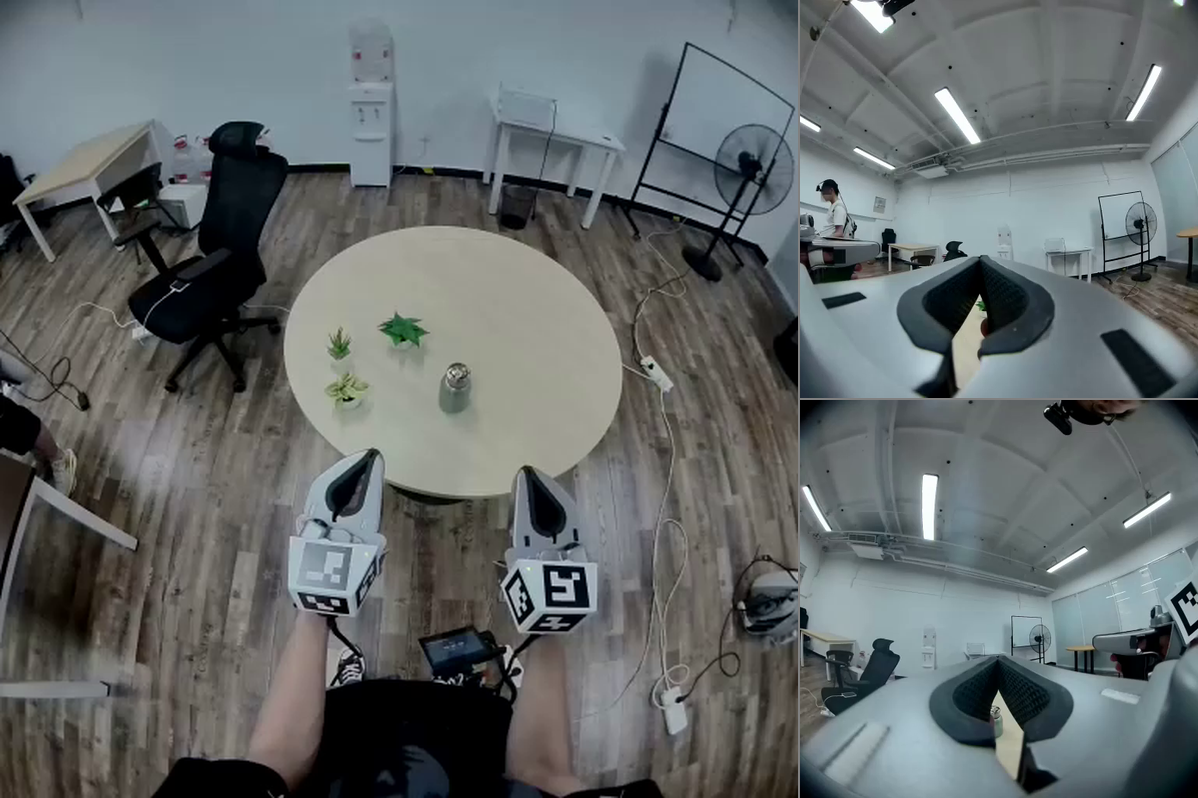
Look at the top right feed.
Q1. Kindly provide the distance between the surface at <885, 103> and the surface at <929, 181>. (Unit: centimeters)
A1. 258.9 centimeters.

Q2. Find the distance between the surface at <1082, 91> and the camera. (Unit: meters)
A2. 2.030 meters.

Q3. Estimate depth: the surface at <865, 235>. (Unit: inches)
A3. 105.4 inches.

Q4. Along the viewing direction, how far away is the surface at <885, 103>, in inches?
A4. 60.2 inches.

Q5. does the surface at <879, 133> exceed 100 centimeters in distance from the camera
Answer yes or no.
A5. Yes.

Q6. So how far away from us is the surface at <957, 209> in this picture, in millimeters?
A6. 3316 millimeters.

